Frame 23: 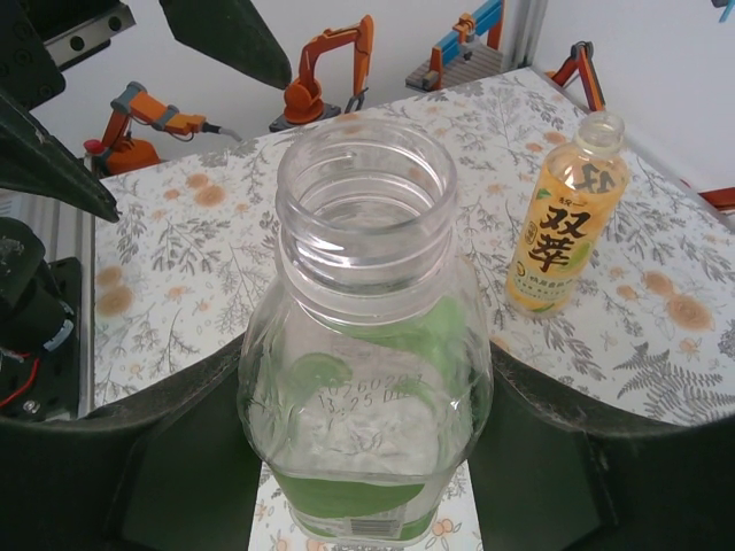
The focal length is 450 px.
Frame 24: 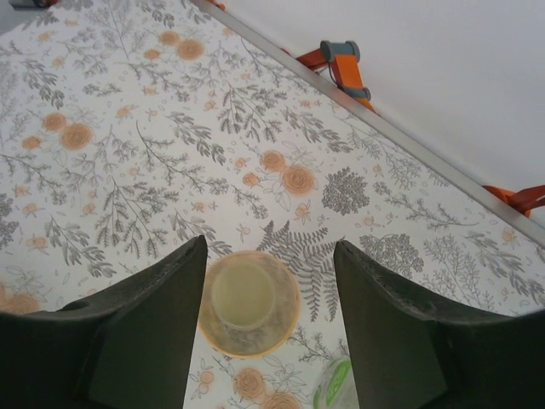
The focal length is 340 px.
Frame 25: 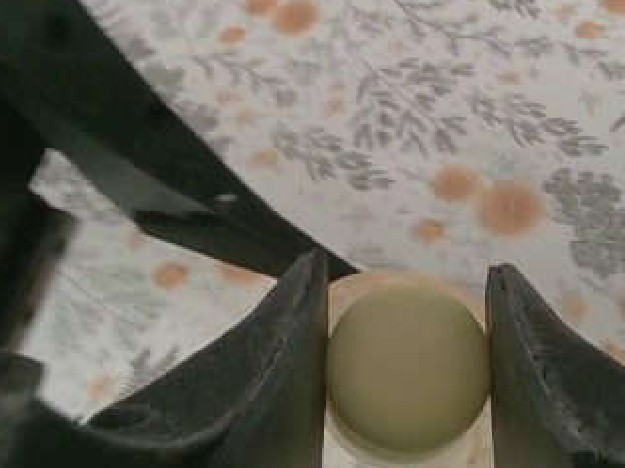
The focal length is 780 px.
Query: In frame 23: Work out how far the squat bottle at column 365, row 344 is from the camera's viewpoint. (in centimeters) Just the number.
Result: 9.1
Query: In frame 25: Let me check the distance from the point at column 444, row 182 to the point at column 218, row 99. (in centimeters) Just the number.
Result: 20.2
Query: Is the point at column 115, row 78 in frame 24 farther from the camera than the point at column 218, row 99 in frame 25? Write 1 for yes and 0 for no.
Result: 0
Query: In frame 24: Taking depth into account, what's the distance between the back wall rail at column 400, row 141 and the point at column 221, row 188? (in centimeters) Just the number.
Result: 24.6
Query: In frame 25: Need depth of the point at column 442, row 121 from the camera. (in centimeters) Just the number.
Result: 53.9
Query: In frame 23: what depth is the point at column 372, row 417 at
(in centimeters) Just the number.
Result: 9.1
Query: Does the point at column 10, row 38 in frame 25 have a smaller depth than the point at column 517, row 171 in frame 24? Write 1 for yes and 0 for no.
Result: 1
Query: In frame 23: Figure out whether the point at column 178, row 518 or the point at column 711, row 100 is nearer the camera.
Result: point at column 178, row 518
